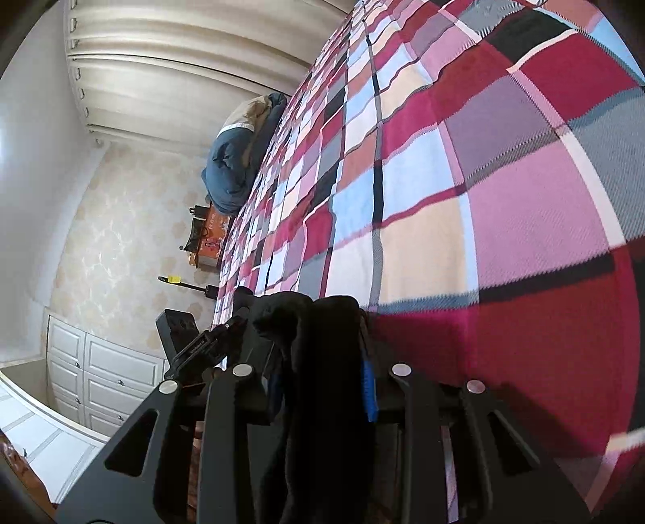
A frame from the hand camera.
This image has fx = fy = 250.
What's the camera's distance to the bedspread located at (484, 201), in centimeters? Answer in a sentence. The range from the camera to the bedspread located at (484, 201) is 10.1 centimeters.
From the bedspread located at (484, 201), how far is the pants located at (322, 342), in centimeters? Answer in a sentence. The estimated distance from the pants located at (322, 342) to the bedspread located at (484, 201) is 10.2 centimeters.
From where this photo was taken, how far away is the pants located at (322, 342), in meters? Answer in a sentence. The pants located at (322, 342) sits 0.099 meters from the camera.
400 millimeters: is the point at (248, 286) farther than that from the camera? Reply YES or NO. YES
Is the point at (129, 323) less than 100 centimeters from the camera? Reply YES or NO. NO
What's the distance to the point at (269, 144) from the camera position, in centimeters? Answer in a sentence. The distance between the lens and the point at (269, 144) is 107.2 centimeters.
